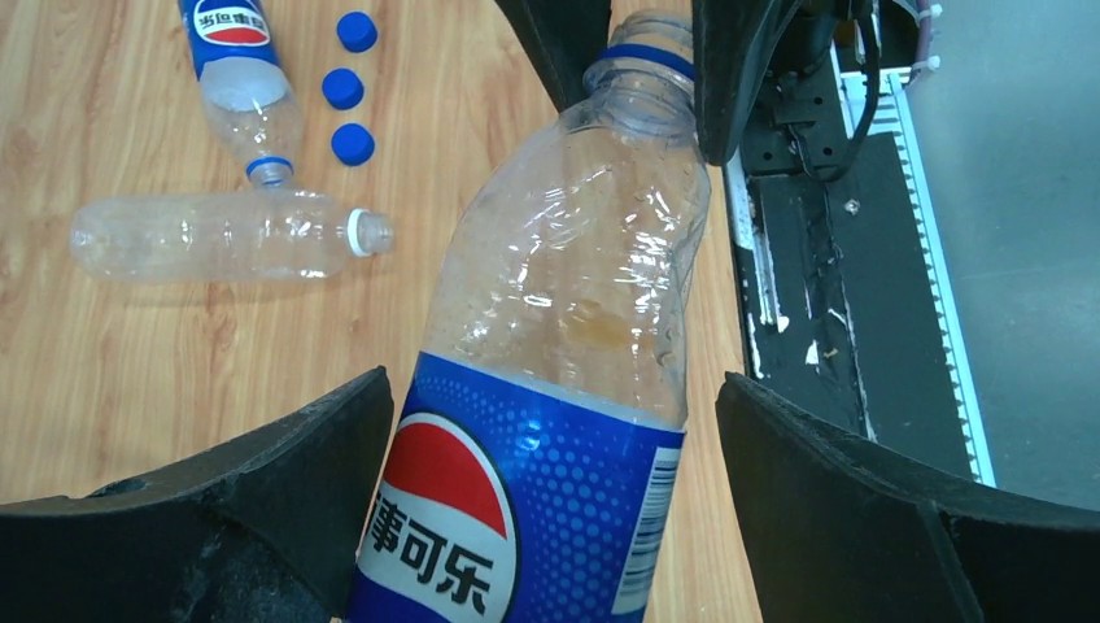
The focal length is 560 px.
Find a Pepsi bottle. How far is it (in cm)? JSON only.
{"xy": [514, 532], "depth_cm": 9.9}
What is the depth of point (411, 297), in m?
0.391
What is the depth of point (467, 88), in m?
0.430
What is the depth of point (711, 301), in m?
0.369
